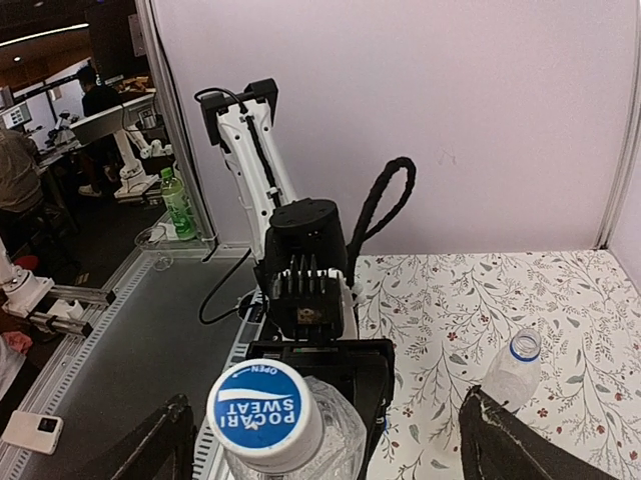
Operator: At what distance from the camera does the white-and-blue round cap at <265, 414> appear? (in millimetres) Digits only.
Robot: 79
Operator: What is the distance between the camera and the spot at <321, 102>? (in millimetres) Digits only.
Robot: 637
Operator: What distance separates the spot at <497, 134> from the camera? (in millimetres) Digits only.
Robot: 611
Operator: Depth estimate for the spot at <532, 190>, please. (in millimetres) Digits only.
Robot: 663
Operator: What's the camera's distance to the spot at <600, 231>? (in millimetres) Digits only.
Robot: 678
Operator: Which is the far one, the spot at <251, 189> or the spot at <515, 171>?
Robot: spot at <515, 171>
